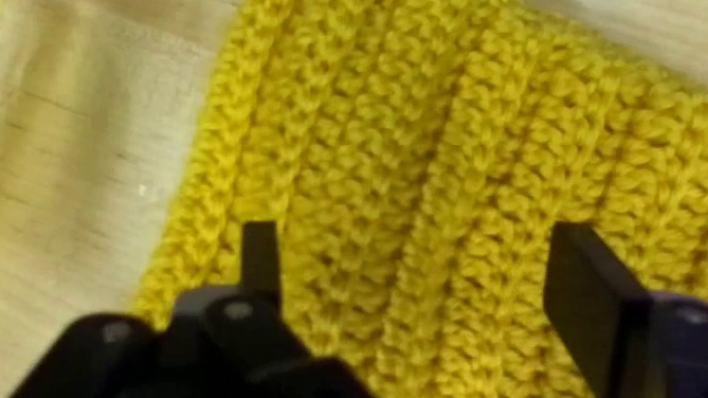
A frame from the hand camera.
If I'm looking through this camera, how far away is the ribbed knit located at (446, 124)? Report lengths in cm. The camera is 21.3 cm from the ribbed knit located at (446, 124).
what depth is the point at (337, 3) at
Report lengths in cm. The depth is 21.9 cm.
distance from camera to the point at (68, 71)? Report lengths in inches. Maybe 9.5 in.
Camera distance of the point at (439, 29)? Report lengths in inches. 8.5 in, roughly.
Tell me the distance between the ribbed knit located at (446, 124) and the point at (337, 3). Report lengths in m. Roughly 0.046 m in a straight line.
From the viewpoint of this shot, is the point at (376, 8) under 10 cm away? No.
